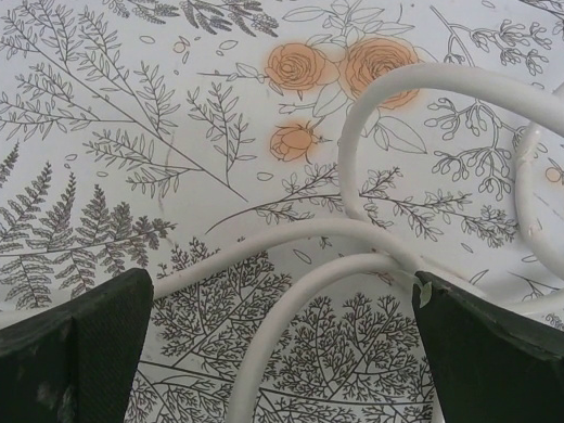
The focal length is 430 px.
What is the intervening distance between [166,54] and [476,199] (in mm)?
159

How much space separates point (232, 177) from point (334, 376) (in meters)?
0.093

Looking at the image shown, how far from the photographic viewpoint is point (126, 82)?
7.95 inches

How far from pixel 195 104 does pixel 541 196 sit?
0.160 meters

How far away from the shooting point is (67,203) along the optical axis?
18.4 cm

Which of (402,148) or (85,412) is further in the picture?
(402,148)

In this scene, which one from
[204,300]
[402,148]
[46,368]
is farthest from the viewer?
[402,148]

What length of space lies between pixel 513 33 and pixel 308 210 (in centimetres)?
13.8

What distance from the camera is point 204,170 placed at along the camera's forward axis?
0.189 m

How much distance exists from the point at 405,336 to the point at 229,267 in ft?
0.251

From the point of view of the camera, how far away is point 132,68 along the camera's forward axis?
0.204 metres

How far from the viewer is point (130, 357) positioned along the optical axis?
128 mm

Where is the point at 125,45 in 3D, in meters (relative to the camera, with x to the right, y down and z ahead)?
(-0.077, -0.081, 0.208)

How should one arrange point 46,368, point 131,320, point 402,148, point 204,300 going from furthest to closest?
point 402,148 → point 204,300 → point 131,320 → point 46,368

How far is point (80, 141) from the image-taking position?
0.193 metres

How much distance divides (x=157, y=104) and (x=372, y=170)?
103 mm

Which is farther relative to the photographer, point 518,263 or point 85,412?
point 518,263

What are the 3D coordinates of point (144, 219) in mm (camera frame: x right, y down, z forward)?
(-59, 4, 182)

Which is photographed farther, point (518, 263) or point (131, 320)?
point (518, 263)

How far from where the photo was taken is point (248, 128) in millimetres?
195

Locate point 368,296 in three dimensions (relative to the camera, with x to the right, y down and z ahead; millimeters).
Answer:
(35, 35, 173)

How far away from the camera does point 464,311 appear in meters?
0.104

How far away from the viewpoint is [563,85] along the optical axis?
0.203 metres
